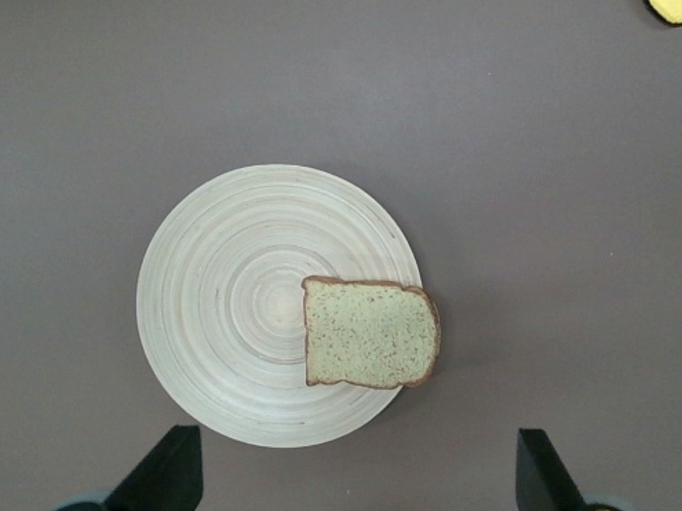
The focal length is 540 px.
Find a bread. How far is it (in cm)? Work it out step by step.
Pixel: (368, 334)
Edges: (305, 330), (440, 337)
Size in the image = √((440 - 305)² + (337 - 330)²) = 135 px
Actual size ≈ 14.3 cm
Depth = focal length · actual size / size in the image = 540 · 14.3 / 135 = 57.2 cm
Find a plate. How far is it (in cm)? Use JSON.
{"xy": [281, 404], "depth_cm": 57.9}
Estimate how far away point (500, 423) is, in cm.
60.3
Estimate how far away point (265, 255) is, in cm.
57.3
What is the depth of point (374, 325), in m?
0.541
